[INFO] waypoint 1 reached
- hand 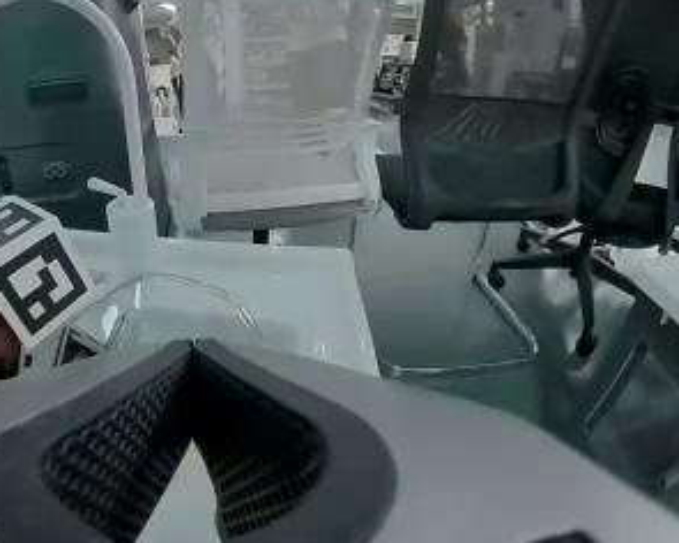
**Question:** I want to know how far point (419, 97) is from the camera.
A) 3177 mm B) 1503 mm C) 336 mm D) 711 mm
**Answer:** D)

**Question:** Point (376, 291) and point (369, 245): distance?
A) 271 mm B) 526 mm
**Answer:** A)

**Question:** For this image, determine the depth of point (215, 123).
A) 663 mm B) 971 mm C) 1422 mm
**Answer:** A)

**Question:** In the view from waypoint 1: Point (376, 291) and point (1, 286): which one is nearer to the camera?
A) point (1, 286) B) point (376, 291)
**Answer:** A)

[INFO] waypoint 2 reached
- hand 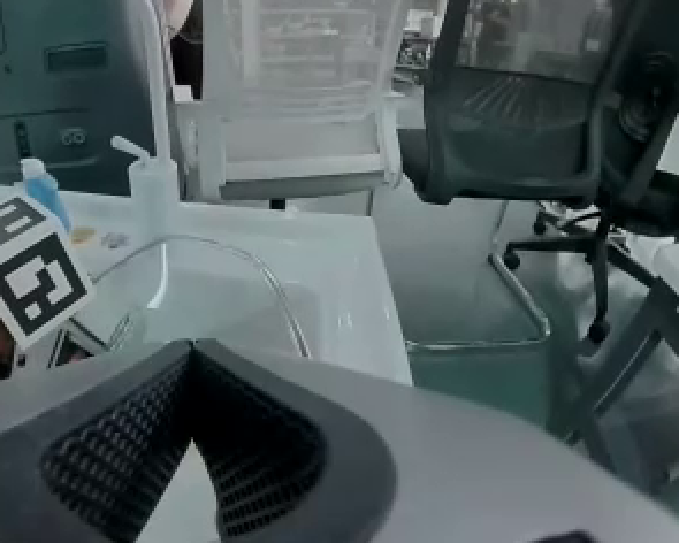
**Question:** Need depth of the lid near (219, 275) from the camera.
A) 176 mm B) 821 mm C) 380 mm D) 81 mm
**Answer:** C)

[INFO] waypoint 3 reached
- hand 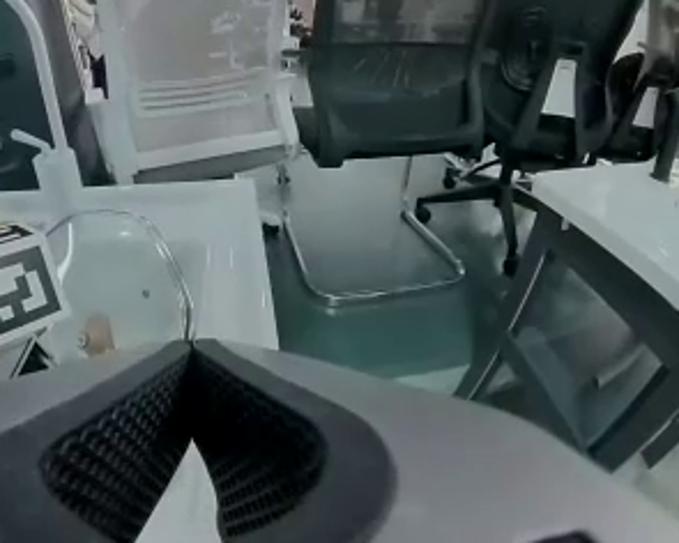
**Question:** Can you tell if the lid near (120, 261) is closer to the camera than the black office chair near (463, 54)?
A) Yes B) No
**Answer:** A)

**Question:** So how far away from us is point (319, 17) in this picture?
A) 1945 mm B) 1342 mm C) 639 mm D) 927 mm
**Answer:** C)

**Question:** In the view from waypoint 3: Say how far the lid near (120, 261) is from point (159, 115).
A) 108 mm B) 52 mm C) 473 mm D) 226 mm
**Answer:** C)

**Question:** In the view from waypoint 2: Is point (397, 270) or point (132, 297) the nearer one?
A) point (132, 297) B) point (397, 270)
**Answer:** A)

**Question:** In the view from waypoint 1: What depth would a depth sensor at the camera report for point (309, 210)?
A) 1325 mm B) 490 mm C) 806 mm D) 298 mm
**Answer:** C)

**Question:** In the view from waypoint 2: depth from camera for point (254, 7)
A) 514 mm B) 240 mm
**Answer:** A)

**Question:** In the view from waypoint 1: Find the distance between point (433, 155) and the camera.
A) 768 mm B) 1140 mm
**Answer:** A)

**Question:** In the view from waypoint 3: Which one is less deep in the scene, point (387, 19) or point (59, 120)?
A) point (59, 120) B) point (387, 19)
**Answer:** A)

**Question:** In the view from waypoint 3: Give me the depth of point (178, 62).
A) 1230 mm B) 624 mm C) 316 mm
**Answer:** B)

